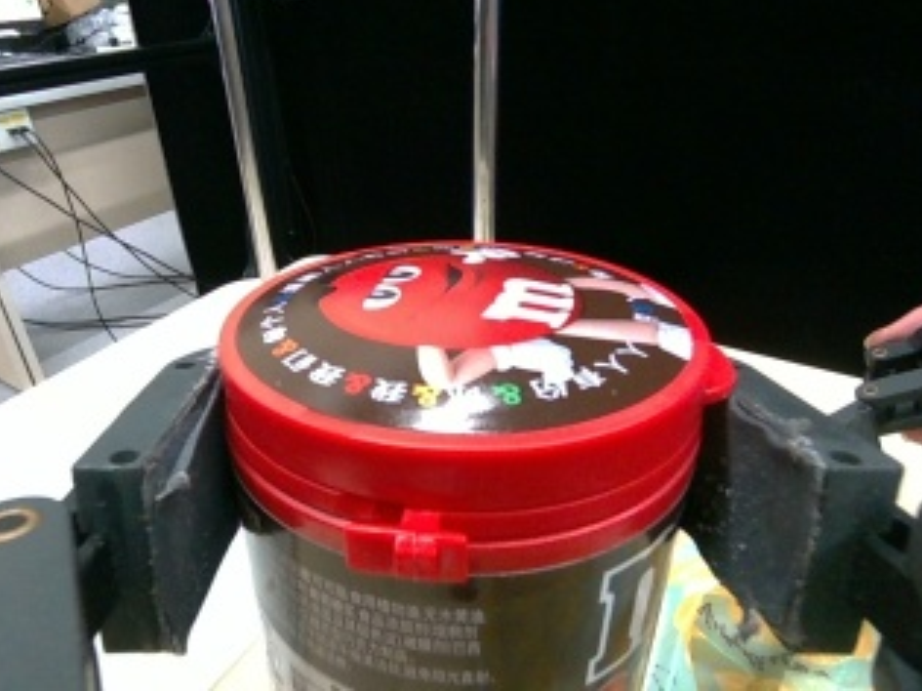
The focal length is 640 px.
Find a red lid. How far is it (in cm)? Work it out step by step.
Position in the image: (472, 385)
Edges: (229, 409), (701, 409)
Span in pixels = 701 - 229 = 472 px
Physical span ≈ 5.6 cm
Distance = focal length × physical span / span in pixels = 640 × 5.6 / 472 = 7.6 cm
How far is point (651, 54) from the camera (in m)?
0.90
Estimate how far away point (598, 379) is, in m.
0.07
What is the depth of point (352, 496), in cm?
6.8
